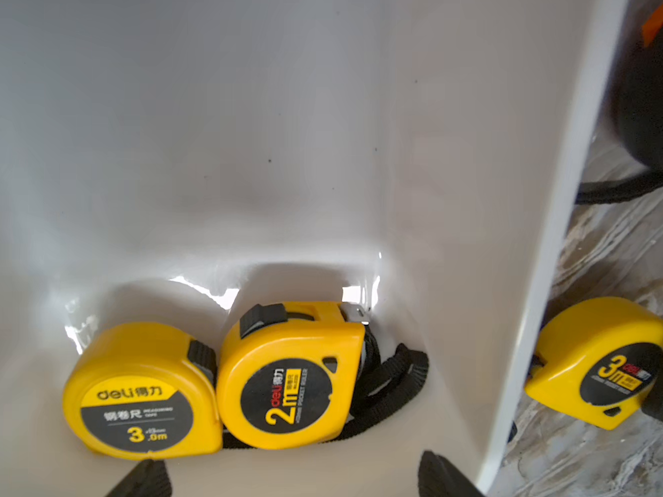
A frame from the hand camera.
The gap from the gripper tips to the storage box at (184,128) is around 10.7 centimetres.
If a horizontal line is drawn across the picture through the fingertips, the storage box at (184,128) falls above it.
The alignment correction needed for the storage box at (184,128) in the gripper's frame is 3.7 centimetres to the left and 8.1 centimetres up.
